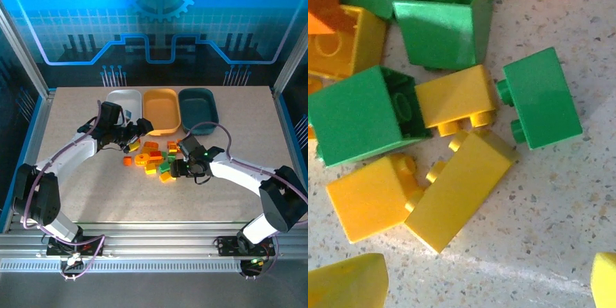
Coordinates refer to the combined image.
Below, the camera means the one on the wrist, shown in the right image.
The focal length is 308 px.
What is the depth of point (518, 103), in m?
0.109
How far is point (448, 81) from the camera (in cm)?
12.9
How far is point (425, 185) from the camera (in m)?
0.153
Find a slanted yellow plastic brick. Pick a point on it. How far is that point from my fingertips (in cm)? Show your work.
Where the fingertips would meet: pixel (488, 268), depth ≈ 9.3 cm
Slanted yellow plastic brick: pixel (460, 190), depth ≈ 11.7 cm
Ahead = object depth − fingertip depth = 11.7 − 9.3 = 2.4 cm
Right of the fingertips ≈ -1.0 cm
Down from the fingertips ≈ -2.1 cm
Distance = √(ahead² + right² + down²) = √(2.4² + (-1.0)² + (-2.1)²) = 3.3 cm
